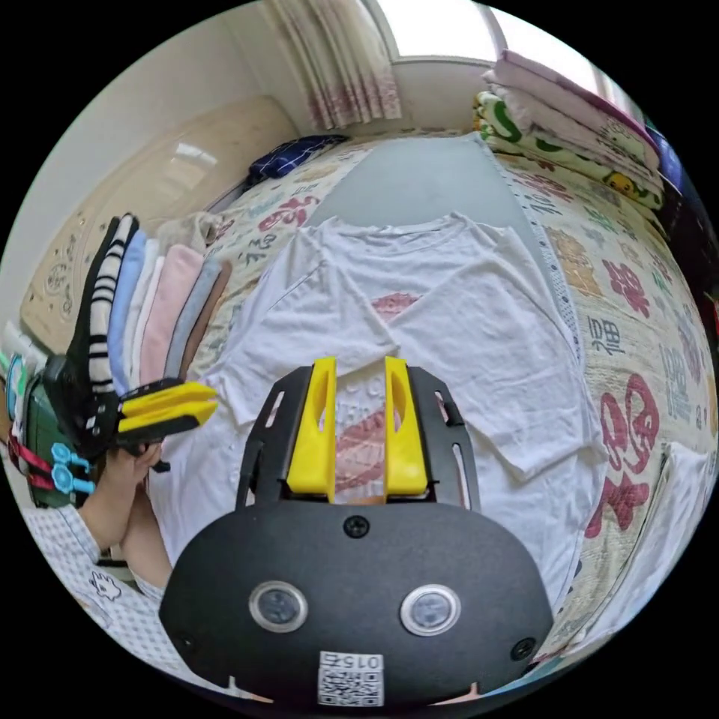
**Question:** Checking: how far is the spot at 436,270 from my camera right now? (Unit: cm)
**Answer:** Depth: 30.4 centimeters.

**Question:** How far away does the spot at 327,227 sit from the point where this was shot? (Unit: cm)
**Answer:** 42.0 centimeters from the camera.

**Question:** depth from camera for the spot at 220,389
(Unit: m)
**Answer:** Depth: 0.319 meters.

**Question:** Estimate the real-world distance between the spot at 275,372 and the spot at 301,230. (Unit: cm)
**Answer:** ~37.8 centimeters

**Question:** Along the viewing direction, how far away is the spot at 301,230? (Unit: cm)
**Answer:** About 46.3 centimeters.

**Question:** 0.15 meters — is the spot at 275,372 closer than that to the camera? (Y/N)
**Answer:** N.

